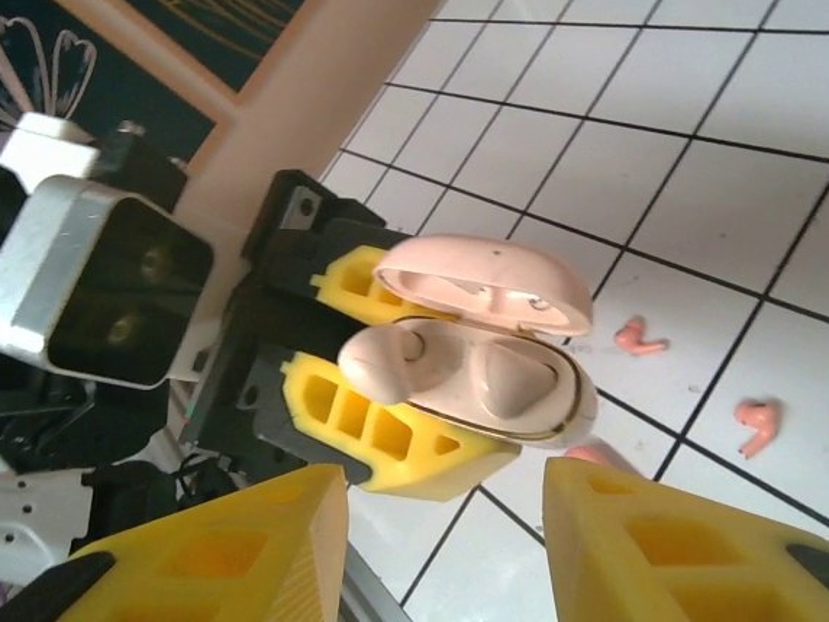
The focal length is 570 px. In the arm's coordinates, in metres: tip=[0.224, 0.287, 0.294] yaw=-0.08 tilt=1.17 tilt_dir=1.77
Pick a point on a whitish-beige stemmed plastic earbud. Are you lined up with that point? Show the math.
Whitish-beige stemmed plastic earbud: pixel (374, 360)
Going straight down, the gripper lands at: (752, 619)
Error right in the picture ~ -0.020 m
Error up in the picture ~ 0.031 m
Picture right, in the arm's axes = (cos(yaw), sin(yaw)) = (cos(-0.08), sin(-0.08)) = (0.997, -0.080)
Picture up, in the arm's axes = (-sin(yaw), cos(yaw)) = (0.080, 0.997)
Move = error right * picture right + error up * picture up = -0.020 * (0.997, -0.080) + 0.031 * (0.080, 0.997) = (-0.017, 0.033) m
New position = tip + move = (0.224, 0.287) + (-0.017, 0.033) = (0.207, 0.320) m
Length of the move = sqrt((-0.017)**2 + 0.033**2) = 0.037 m
Lined up (within 0.02 m)? 0.037 >= 0.02, so no
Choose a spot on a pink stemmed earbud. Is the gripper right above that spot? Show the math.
Pink stemmed earbud: pixel (757, 415)
Going straight down, the gripper lands at: (752, 619)
Error right in the picture ~ 0.035 m
Error up in the picture ~ 0.094 m
Picture right, in the arm's axes = (cos(yaw), sin(yaw)) = (cos(-0.08), sin(-0.08)) = (0.997, -0.080)
Picture up, in the arm's axes = (-sin(yaw), cos(yaw)) = (0.080, 0.997)
Move = error right * picture right + error up * picture up = 0.035 * (0.997, -0.080) + 0.094 * (0.080, 0.997) = (0.042, 0.091) m
New position = tip + move = (0.224, 0.287) + (0.042, 0.091) = (0.266, 0.378) m
Length of the move = sqrt(0.042**2 + 0.091**2) = 0.100 m
Lined up (within 0.02 m)? 0.100 >= 0.02, so no
